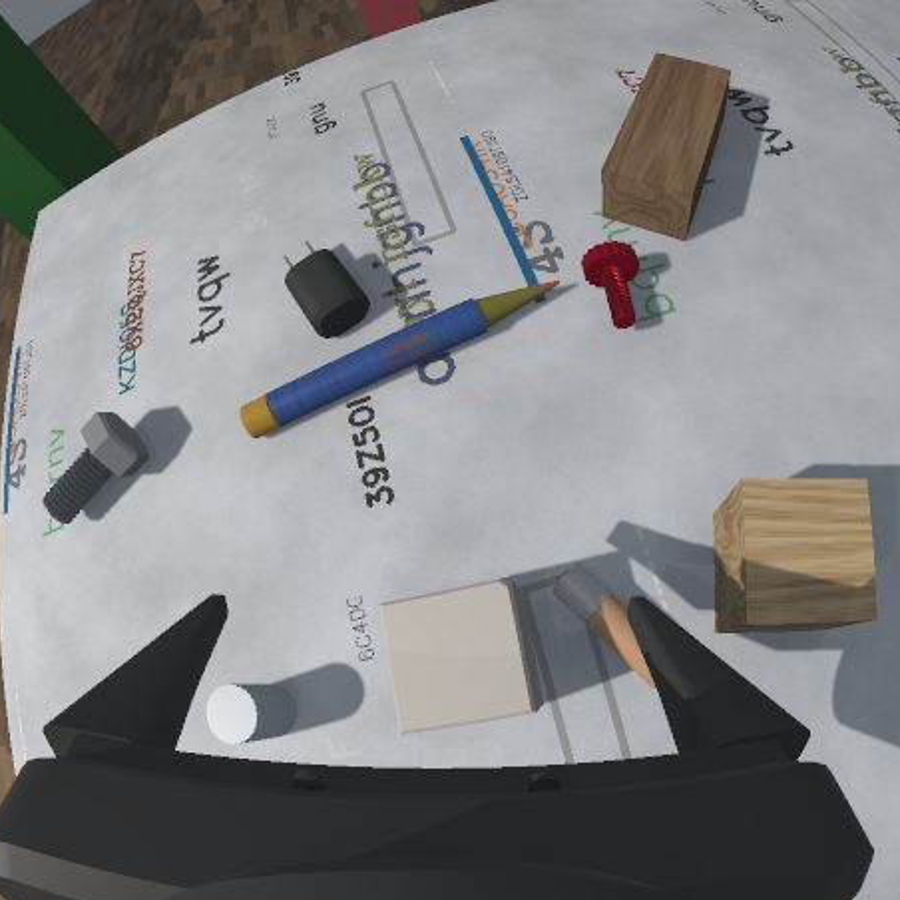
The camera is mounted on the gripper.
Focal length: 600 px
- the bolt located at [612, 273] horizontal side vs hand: Right
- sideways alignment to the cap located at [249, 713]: Left: 0.062 m
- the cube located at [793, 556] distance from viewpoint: 0.154 m
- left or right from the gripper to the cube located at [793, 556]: Right
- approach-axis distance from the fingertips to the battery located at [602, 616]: 0.047 m
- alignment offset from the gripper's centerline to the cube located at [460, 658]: Right: 0.010 m, down: 0.037 m
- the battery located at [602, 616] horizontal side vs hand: Right
